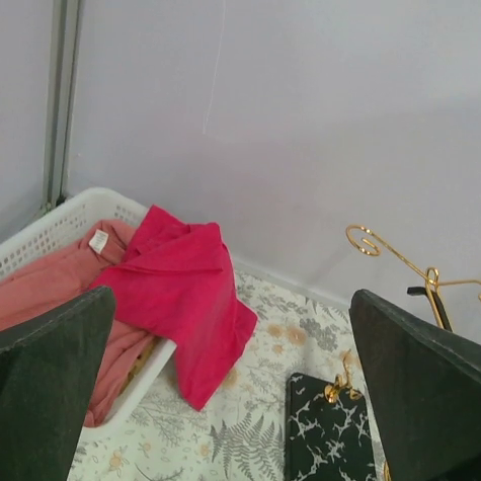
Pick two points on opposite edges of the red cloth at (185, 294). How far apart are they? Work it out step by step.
Real size ≈ 25.8 cm
Edge pixels: (134, 234), (239, 356)
Apparent size = √((239 - 134)² + (356 - 234)²) = 161 px
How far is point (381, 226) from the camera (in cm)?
71.0
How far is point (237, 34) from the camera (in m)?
0.542
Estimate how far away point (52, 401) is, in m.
0.103
